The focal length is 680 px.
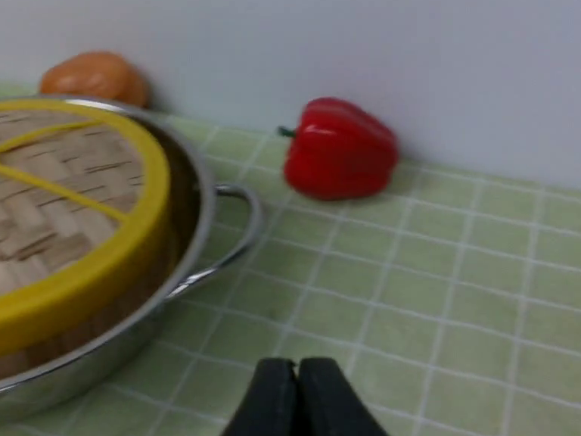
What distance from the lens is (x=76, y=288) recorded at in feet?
1.134

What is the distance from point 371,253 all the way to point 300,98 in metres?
0.155

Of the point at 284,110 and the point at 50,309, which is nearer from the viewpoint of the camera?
the point at 50,309

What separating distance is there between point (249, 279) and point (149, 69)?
0.235 m

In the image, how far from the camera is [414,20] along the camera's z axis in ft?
1.609

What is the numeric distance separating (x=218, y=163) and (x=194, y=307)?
16.1 cm

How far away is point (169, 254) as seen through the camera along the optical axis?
1.333 ft

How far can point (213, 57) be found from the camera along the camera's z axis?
57.3 cm

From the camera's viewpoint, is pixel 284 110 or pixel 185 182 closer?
pixel 185 182

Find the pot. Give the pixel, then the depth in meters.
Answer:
[202, 197], 0.430 meters

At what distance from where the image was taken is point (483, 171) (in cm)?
55.9

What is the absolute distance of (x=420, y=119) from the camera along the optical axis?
1.795 feet

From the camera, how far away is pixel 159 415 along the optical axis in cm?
39.6

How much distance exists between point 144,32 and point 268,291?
25.8cm

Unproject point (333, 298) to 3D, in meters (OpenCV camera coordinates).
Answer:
(0.029, 0.054, 0.462)

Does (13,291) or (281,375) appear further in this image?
(13,291)

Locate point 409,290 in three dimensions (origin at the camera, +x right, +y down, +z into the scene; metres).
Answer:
(0.081, 0.049, 0.465)

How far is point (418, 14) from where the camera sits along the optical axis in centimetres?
48.6
